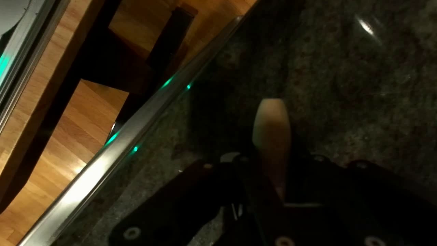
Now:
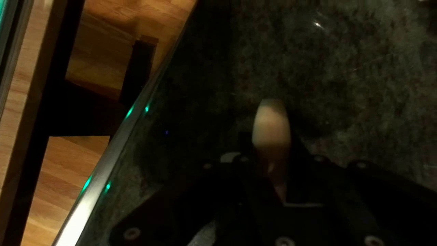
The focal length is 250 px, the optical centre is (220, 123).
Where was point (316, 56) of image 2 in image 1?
[375, 70]
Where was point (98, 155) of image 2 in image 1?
[114, 109]
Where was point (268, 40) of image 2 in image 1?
[333, 42]
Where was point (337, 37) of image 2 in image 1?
[401, 56]
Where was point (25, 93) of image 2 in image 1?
[72, 31]
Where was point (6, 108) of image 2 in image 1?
[52, 41]
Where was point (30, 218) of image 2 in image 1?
hidden
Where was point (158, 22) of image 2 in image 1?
out of view
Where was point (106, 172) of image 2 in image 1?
[139, 126]
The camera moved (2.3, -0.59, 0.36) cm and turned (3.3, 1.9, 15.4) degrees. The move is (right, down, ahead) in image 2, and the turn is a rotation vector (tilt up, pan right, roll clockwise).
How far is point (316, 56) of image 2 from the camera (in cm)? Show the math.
In image 1: (375, 70)
Lens distortion: small
With the camera's turn undone = (375, 70) rotated by (-3.3, -1.9, -15.4) degrees = (345, 49)
Disparity in x = 345 − 316 = 29 px
Pixels from centre = 345 − 220 = 125 px
Depth = (focal length × move right − pixels from centre × move ahead) ÷ disparity = (250 × 2.3 − 125 × 0.36) ÷ 29 = (575 − 45) ÷ 29 = 530 ÷ 29 = 18.3 cm
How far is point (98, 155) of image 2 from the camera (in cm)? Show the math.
In image 1: (114, 109)
Lens distortion: small
With the camera's turn undone = (114, 109) rotated by (-3.3, -1.9, -15.4) degrees = (106, 153)
Disparity in x = 106 − 98 = 8 px, too small to triangulate
Depth ≈ 104.9 cm
